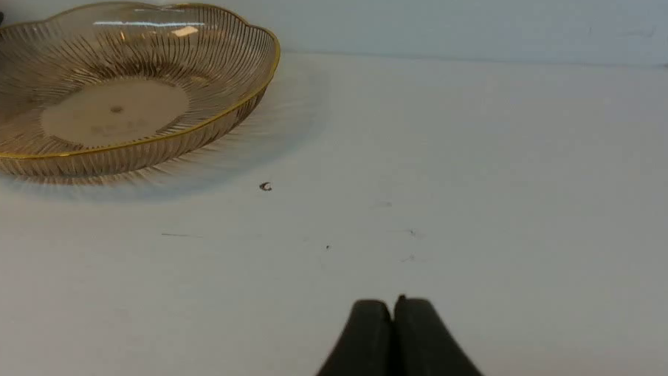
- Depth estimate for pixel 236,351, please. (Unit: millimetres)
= 311
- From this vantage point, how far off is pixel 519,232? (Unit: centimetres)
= 37.3
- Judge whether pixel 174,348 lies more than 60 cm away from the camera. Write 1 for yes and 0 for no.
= 0
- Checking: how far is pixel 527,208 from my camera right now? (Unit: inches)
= 15.3
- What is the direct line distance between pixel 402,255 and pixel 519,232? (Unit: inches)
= 2.7
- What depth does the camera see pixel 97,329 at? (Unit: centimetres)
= 32.6
